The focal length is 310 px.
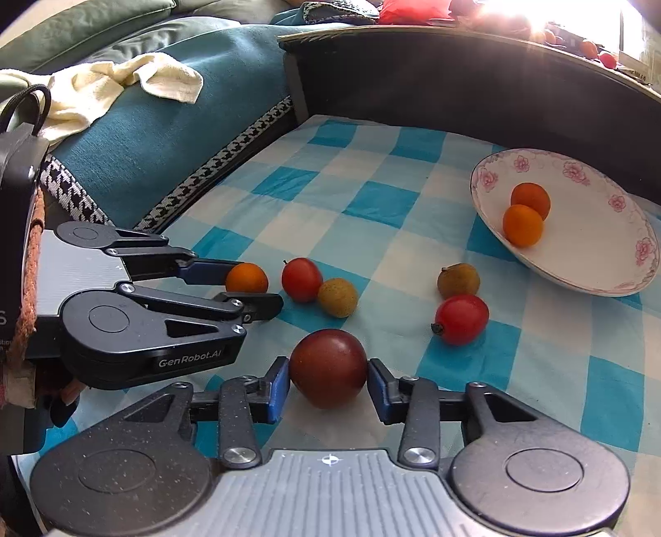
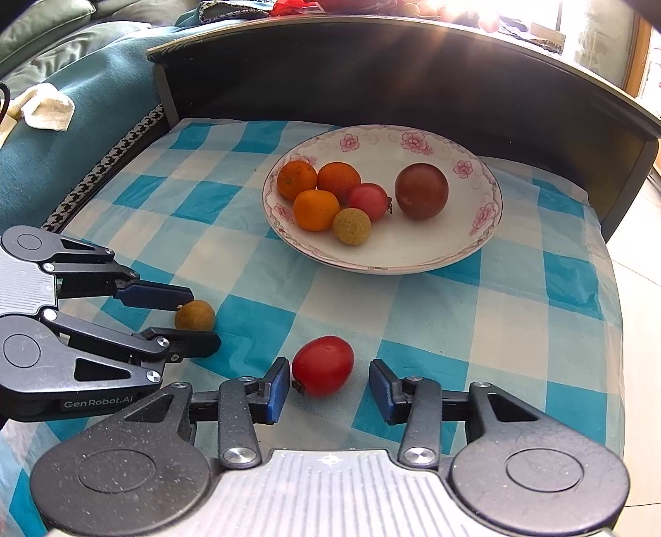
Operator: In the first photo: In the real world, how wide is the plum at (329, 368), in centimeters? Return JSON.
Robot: {"answer_cm": 3}
